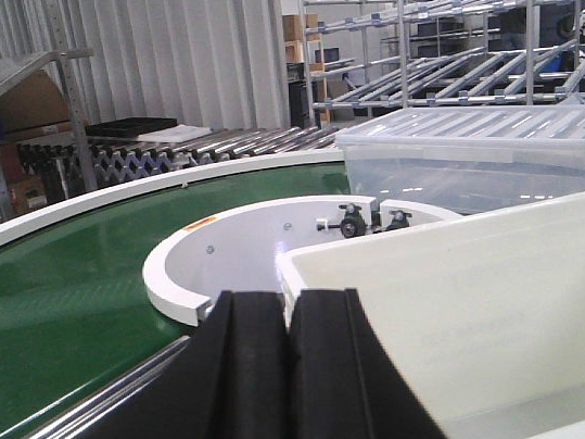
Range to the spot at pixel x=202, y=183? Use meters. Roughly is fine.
Roughly 1.71 m
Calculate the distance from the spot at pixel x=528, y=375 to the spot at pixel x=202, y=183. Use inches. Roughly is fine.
Roughly 50 in
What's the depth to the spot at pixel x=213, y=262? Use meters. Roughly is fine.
Roughly 1.21 m
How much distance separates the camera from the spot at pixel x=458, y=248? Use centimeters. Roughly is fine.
Roughly 53 cm
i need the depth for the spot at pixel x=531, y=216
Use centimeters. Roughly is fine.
Roughly 54 cm
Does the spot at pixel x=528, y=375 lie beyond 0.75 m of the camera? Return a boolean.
False
